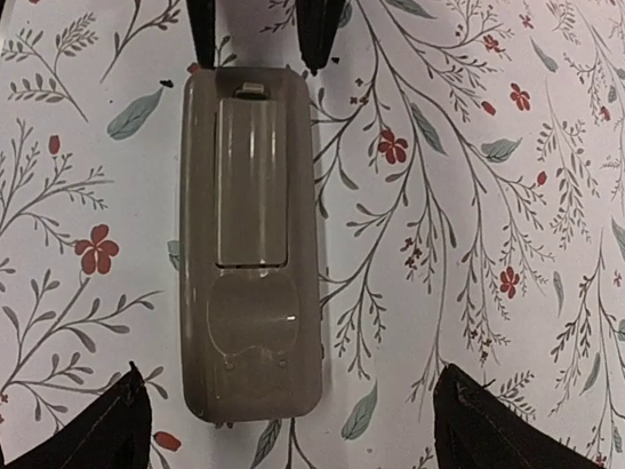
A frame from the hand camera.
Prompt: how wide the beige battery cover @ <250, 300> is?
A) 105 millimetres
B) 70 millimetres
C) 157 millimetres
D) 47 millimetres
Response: D)

